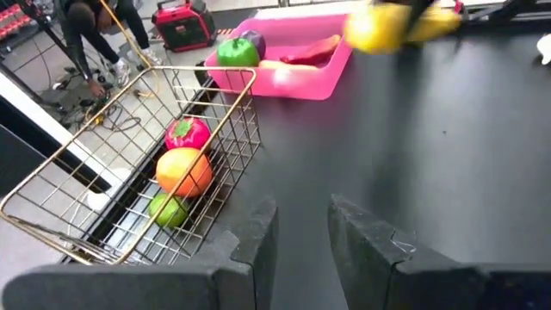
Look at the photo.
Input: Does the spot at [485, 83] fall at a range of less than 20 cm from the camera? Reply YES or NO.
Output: NO
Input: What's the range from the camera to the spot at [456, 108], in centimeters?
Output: approximately 39.7 cm
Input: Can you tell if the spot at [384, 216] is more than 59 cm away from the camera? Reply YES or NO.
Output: NO
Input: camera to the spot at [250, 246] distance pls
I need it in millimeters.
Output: approximately 66 mm
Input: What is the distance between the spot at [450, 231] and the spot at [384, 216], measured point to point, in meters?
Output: approximately 0.067 m
